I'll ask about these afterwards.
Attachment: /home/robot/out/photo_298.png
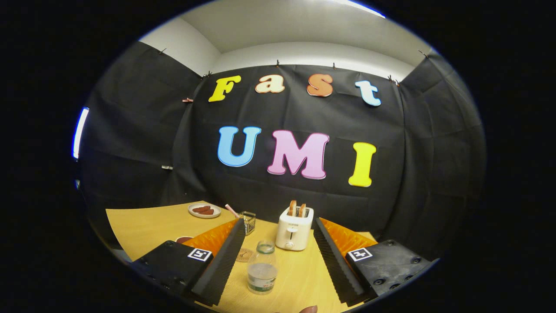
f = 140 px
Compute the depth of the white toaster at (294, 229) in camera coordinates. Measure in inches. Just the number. 17.6
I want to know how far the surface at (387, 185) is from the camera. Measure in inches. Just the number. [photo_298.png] 27.2
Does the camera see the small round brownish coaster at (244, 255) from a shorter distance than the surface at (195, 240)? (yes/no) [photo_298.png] no
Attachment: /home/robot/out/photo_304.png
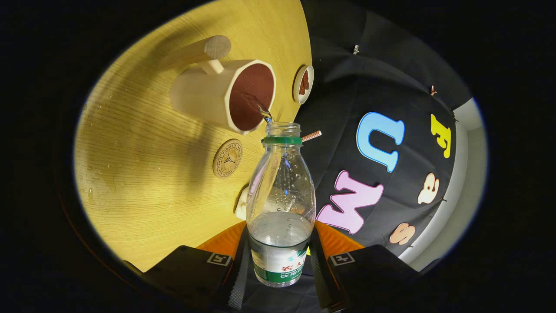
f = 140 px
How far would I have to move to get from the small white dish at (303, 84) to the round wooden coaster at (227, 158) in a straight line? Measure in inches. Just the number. 19.6
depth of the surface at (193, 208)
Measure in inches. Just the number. 9.3
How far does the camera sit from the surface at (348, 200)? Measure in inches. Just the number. 25.4
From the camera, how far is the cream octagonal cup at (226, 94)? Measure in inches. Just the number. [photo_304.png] 3.8
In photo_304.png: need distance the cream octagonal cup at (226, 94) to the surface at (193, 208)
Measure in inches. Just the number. 10.2
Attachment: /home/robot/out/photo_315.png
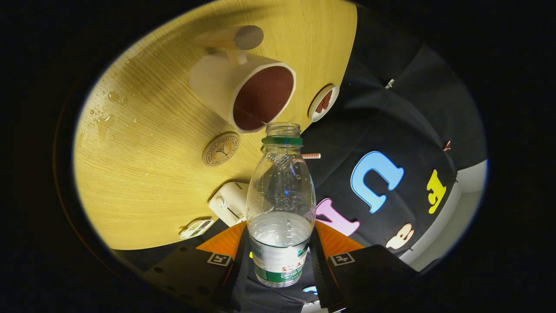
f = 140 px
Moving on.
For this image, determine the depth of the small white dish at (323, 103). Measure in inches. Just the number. 21.4
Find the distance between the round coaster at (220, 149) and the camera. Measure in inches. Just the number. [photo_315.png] 11.7
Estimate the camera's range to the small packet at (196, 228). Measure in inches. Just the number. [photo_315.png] 15.8
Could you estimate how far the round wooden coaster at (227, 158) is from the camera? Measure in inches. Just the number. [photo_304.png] 11.9
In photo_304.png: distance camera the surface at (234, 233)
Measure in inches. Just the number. 4.2
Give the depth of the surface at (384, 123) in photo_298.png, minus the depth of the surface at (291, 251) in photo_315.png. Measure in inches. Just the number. 25.2
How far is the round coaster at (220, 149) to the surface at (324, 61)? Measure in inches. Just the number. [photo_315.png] 16.9
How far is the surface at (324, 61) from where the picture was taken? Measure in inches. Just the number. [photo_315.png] 12.7
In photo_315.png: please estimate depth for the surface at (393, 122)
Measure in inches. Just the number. 27.3
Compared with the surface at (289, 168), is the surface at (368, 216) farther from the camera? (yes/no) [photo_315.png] yes
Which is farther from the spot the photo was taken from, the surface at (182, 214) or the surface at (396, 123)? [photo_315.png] surface at (396, 123)
